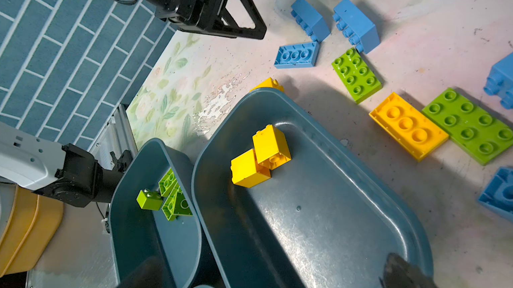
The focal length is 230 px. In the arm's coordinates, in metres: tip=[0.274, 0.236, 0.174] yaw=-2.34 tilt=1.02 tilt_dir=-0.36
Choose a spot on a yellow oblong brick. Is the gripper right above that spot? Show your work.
Yellow oblong brick: at (417, 134)
Spot straight below the gripper: (356, 255)
Error right in the image ~ 0.074 m
Error up in the image ~ 0.097 m
Image right, in the arm's axes = (cos(yaw), sin(yaw)) = (cos(-2.34), sin(-2.34)) = (-0.696, -0.718)
Image up, in the arm's axes = (-sin(yaw), cos(yaw)) = (0.718, -0.696)
Move = error right * image right + error up * image up = 0.074 * (-0.696, -0.718) + 0.097 * (0.718, -0.696) = (0.018, -0.121) m
New position = tip + move = (0.274, 0.236) + (0.018, -0.121) = (0.292, 0.115) m
Length of the move = sqrt(0.018**2 + (-0.121)**2) = 0.122 m
Lined up (within 0.02 m)? 0.122 >= 0.02, so no
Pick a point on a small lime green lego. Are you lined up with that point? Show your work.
Small lime green lego: at (361, 82)
Spot straight below the gripper: (356, 255)
Error right in the image ~ 0.037 m
Error up in the image ~ 0.168 m
Image right, in the arm's axes = (cos(yaw), sin(yaw)) = (cos(-2.34), sin(-2.34)) = (-0.696, -0.718)
Image up, in the arm's axes = (-sin(yaw), cos(yaw)) = (0.718, -0.696)
Move = error right * image right + error up * image up = 0.037 * (-0.696, -0.718) + 0.168 * (0.718, -0.696) = (0.095, -0.143) m
New position = tip + move = (0.274, 0.236) + (0.095, -0.143) = (0.369, 0.093) m
Length of the move = sqrt(0.095**2 + (-0.143)**2) = 0.172 m
Lined up (within 0.02 m)? 0.172 >= 0.02, so no
